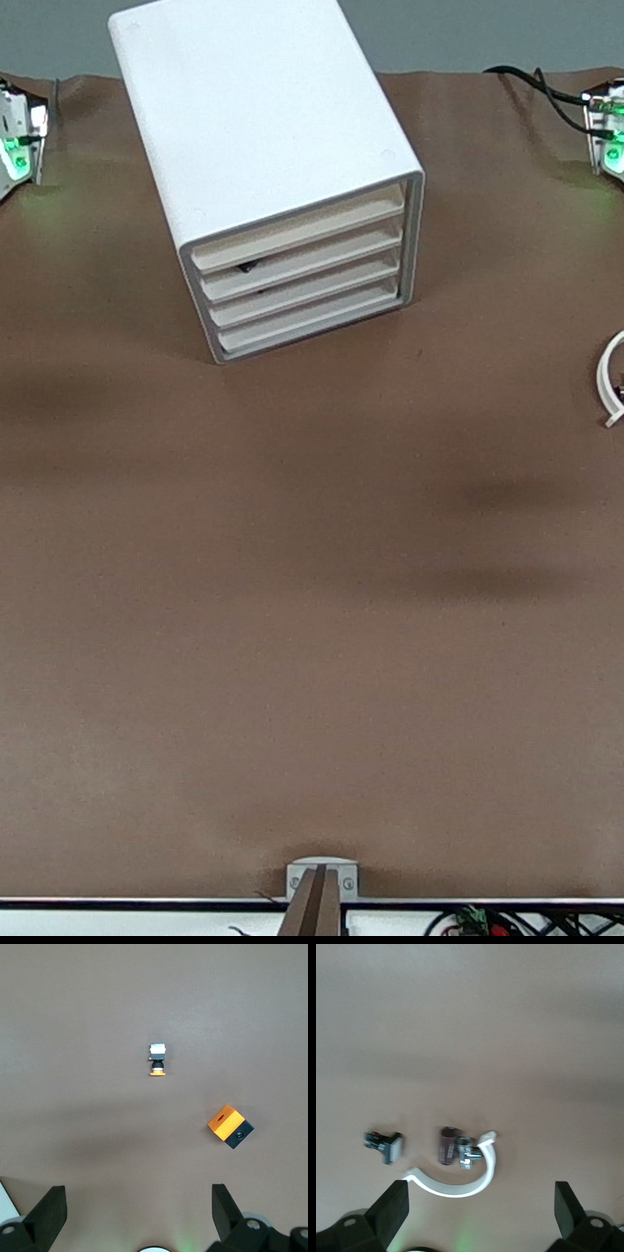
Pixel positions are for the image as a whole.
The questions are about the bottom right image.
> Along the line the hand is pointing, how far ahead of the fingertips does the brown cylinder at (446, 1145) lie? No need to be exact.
24cm.
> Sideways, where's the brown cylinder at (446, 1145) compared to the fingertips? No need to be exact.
7cm left.
